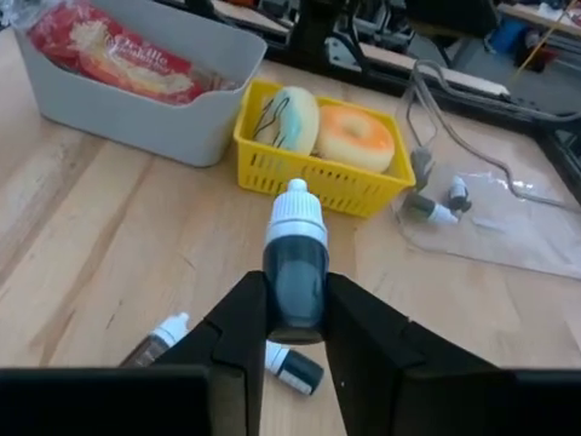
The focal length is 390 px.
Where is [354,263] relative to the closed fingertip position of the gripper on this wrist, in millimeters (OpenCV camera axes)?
(51, 18, 216)

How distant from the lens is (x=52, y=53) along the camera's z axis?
0.964ft

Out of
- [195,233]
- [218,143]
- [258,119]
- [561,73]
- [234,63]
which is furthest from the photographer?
[561,73]

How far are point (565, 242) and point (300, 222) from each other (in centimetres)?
43.6

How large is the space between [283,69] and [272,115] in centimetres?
23.6

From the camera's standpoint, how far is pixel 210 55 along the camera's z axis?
0.401 meters

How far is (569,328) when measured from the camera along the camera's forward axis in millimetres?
346

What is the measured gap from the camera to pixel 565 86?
143.02 inches

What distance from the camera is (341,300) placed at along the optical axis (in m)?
0.086

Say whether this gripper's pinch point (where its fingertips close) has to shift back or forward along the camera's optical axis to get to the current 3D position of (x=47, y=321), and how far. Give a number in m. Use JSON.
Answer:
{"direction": "forward", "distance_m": 0.107}

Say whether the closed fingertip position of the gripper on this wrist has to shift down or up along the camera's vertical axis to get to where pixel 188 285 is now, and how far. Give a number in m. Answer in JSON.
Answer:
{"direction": "down", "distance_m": 0.027}

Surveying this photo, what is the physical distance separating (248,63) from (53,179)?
216mm

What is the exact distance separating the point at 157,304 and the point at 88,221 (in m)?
0.088

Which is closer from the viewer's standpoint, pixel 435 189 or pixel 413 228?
pixel 413 228

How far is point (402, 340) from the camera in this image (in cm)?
6.8

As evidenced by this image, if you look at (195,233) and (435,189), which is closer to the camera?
(195,233)

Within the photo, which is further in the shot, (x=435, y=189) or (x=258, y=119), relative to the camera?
(x=435, y=189)

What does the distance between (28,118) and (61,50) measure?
0.259ft

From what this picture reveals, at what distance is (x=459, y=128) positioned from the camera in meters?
0.567

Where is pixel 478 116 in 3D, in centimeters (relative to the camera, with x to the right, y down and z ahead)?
(27.6, -14.9, 60.3)

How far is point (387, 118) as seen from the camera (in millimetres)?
396

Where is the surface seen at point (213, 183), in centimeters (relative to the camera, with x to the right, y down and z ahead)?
(-6.9, -3.1, 34.3)

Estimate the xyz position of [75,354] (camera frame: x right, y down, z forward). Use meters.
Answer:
(-0.122, 0.078, 0.209)

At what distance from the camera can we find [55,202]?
277mm

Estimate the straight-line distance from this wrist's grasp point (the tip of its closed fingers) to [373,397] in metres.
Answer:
0.044

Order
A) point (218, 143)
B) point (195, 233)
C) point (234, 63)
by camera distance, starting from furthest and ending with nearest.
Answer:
point (234, 63)
point (218, 143)
point (195, 233)

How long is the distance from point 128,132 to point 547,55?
4494 millimetres
